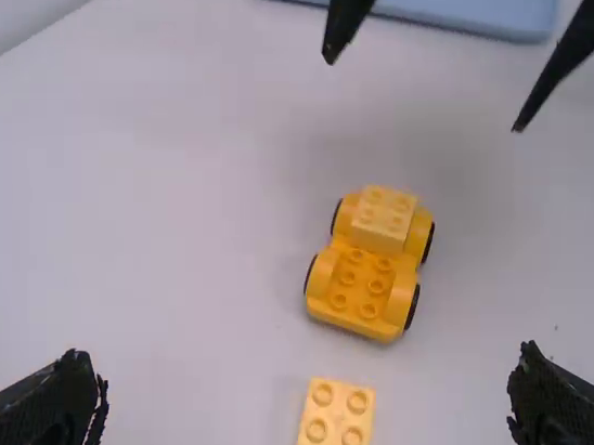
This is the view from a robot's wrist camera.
Of the surface at (55, 410) and the loose block near (334, 431), the camera is farther from the loose block near (334, 431).
Of the surface at (385, 134) and the surface at (270, 338), the shallower in depth is the surface at (270, 338).
As for the surface at (382, 90) and the surface at (253, 270), the farther away is the surface at (382, 90).
Going straight from the surface at (385, 134) to the surface at (253, 270) covers 16.4 cm.
Along the camera's viewing axis, the surface at (199, 406) is 21.1 cm out.
Taking depth into account, the loose block near (334, 431) and the surface at (382, 90) are 30.1 cm apart.
The depth of the surface at (46, 335) is 23.8 cm.
